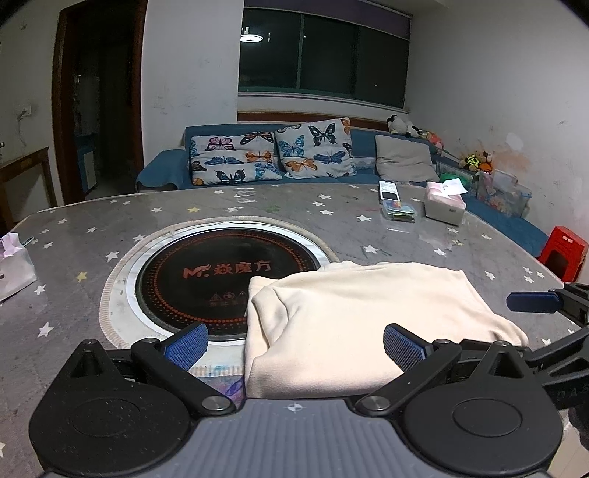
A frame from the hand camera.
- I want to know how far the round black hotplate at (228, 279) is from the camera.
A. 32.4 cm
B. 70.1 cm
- A. 32.4 cm
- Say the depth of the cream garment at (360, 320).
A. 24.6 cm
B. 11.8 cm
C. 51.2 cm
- A. 24.6 cm
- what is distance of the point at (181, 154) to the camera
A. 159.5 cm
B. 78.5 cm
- A. 159.5 cm
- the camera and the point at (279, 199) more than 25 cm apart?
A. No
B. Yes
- B. Yes
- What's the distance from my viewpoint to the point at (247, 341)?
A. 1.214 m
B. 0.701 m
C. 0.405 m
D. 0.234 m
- D. 0.234 m
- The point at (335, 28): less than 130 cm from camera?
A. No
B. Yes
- A. No
